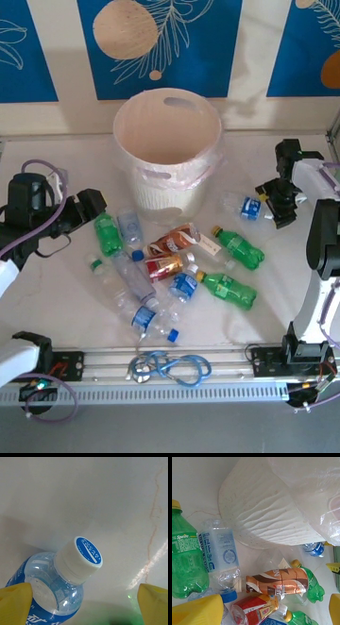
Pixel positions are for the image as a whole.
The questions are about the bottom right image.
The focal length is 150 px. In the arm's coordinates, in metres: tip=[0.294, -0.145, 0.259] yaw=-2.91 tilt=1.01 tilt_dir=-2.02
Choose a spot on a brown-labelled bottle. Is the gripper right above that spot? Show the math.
Brown-labelled bottle: pixel (277, 580)
Spot straight below the gripper: (188, 594)
Error right in the image ≈ 0.159 m
Error up in the image ≈ 0.022 m
Image right, in the arm's axes = (cos(yaw), sin(yaw)) = (cos(-2.91), sin(-2.91)) = (-0.973, -0.230)
Image up, in the arm's axes = (-sin(yaw), cos(yaw)) = (0.230, -0.973)
Move = error right * image right + error up * image up = 0.159 * (-0.973, -0.230) + 0.022 * (0.230, -0.973) = (-0.150, -0.058) m
Target = tip + move = (0.294, -0.145) + (-0.150, -0.058) = (0.144, -0.203) m
Distance to move = sqrt((-0.150)^2 + (-0.058)^2) = 0.161 m
Lined up (within 0.02 m)? 0.161 >= 0.02, so no
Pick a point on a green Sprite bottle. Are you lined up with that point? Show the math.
Green Sprite bottle: pixel (177, 558)
Spot straight below the gripper: (188, 594)
Error right in the image ≈ -0.023 m
Error up in the image ≈ 0.053 m
Image right, in the arm's axes = (cos(yaw), sin(yaw)) = (cos(-2.91), sin(-2.91)) = (-0.973, -0.230)
Image up, in the arm's axes = (-sin(yaw), cos(yaw)) = (0.230, -0.973)
Move = error right * image right + error up * image up = -0.023 * (-0.973, -0.230) + 0.053 * (0.230, -0.973) = (0.035, -0.046) m
Target = tip + move = (0.294, -0.145) + (0.035, -0.046) = (0.329, -0.191) m
Distance to move = sqrt(0.035^2 + (-0.046)^2) = 0.058 m
Lined up (within 0.02 m)? 0.058 >= 0.02, so no
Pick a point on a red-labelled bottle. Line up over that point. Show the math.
Red-labelled bottle: pixel (252, 611)
Spot straight below the gripper: (188, 594)
Error right in the image ≈ 0.121 m
Error up in the image ≈ -0.037 m
Image right, in the arm's axes = (cos(yaw), sin(yaw)) = (cos(-2.91), sin(-2.91)) = (-0.973, -0.230)
Image up, in the arm's axes = (-sin(yaw), cos(yaw)) = (0.230, -0.973)
Move = error right * image right + error up * image up = 0.121 * (-0.973, -0.230) + (-0.037) * (0.230, -0.973) = (-0.126, 0.008) m
Target = tip + move = (0.294, -0.145) + (-0.126, 0.008) = (0.168, -0.137) m
Distance to move = sqrt((-0.126)^2 + 0.008^2) = 0.126 m
Lined up before moving (within 0.02 m)? 0.126 >= 0.02, so no
